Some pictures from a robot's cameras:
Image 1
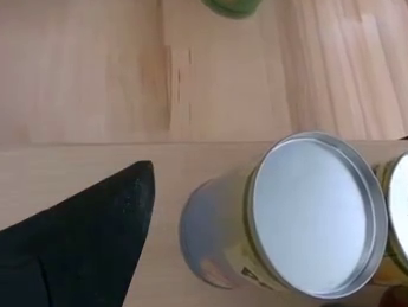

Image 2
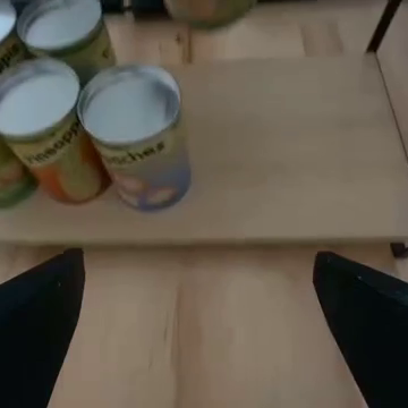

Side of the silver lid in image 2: left.
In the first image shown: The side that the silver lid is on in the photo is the right.
